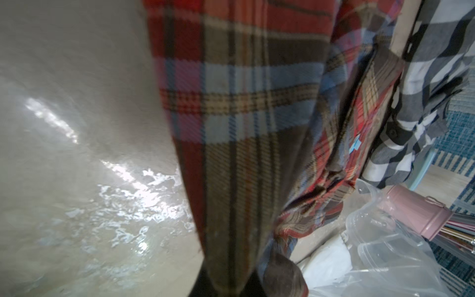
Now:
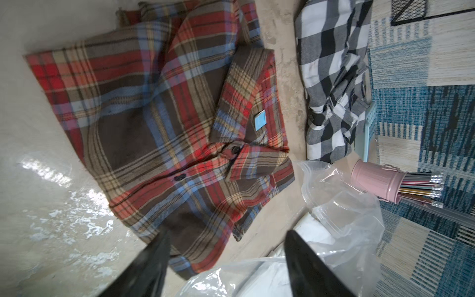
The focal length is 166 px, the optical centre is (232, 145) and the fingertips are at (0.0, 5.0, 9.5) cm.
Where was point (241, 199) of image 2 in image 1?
[288, 228]
